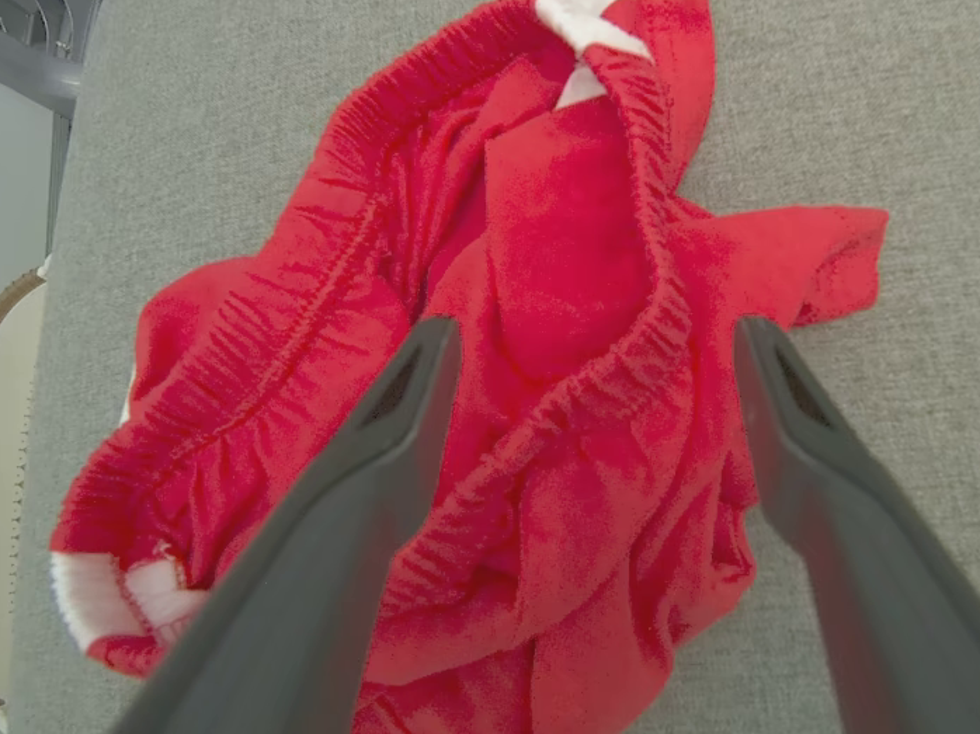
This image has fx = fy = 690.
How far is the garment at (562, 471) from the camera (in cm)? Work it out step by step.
Real span ≈ 12.1 cm
Edges: (288, 205), (715, 619)
Apparent span = √((715 − 288)² + (619 − 205)²) = 595 px
Depth = focal length × real span / apparent span = 690 × 12.1 / 595 = 14.0 cm
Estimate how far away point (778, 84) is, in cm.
18.5
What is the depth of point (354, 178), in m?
0.150
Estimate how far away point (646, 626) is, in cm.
13.5
